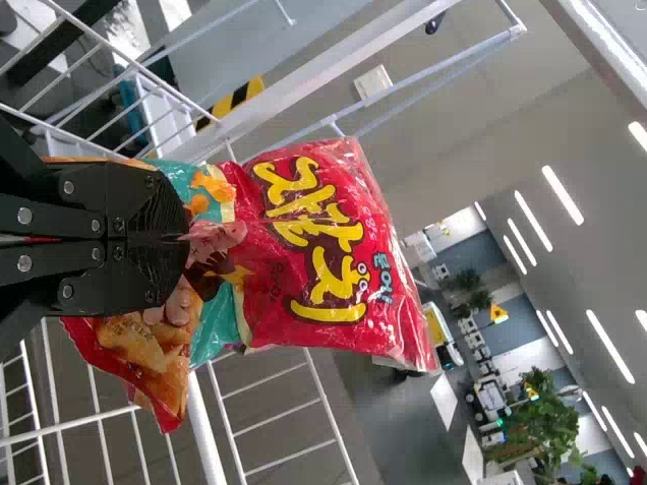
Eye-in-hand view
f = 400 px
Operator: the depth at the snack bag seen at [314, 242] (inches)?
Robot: 8.4 in
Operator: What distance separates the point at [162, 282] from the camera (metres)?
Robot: 0.171 m
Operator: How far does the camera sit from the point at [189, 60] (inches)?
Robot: 71.7 in
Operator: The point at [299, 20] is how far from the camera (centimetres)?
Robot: 161.5 cm
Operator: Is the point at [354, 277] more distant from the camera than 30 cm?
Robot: no
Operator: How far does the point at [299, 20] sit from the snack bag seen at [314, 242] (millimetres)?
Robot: 1672 mm
